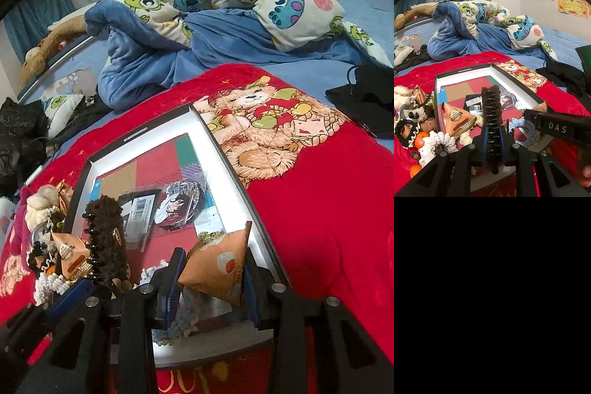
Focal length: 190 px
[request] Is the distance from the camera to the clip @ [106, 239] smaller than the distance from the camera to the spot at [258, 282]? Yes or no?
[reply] no
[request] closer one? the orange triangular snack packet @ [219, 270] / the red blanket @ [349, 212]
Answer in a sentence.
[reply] In the depth comparison of the orange triangular snack packet @ [219, 270] and the red blanket @ [349, 212], the closer one is the orange triangular snack packet.
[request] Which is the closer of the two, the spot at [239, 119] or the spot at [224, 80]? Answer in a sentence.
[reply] In the depth comparison of the spot at [239, 119] and the spot at [224, 80], the closer one is the spot at [239, 119].
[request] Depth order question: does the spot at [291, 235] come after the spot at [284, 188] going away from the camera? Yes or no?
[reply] no
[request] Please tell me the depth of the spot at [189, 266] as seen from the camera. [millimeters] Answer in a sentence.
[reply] By my estimate, the spot at [189, 266] is 99 mm from the camera.
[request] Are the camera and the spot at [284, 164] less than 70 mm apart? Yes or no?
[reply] no
